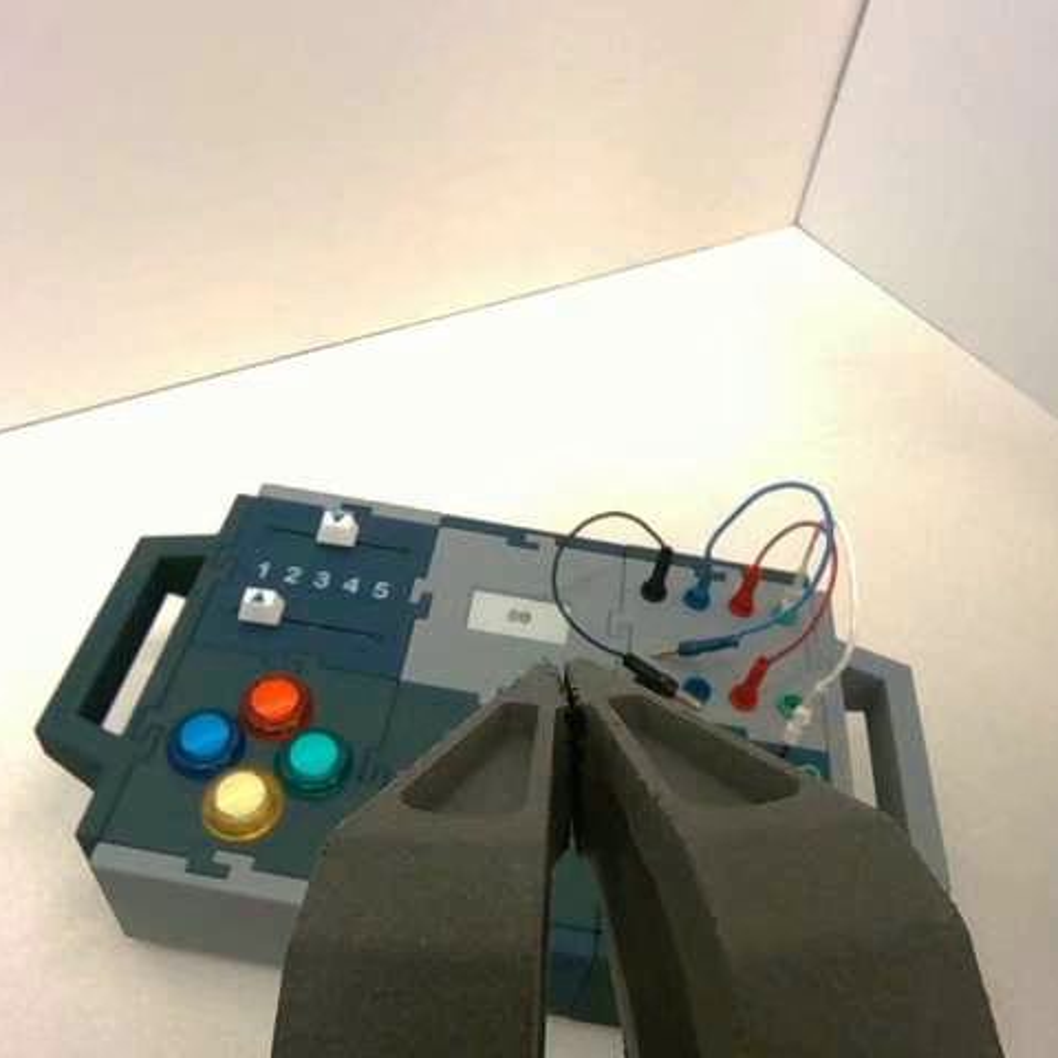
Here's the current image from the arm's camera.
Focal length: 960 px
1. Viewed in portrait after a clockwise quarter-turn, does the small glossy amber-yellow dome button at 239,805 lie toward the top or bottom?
Top.
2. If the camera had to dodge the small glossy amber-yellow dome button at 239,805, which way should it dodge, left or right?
Right.
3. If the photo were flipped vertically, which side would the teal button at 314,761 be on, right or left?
Left.
